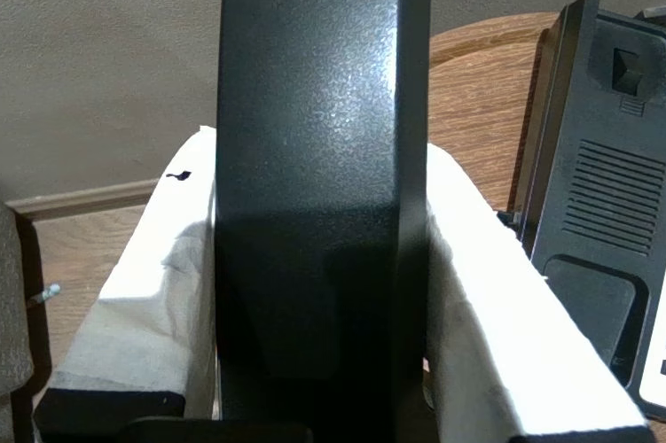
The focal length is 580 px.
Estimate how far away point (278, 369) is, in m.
0.090
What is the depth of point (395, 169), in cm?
8.6
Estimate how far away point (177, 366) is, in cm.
6.7
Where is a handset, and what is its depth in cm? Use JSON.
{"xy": [325, 119], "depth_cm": 9.0}
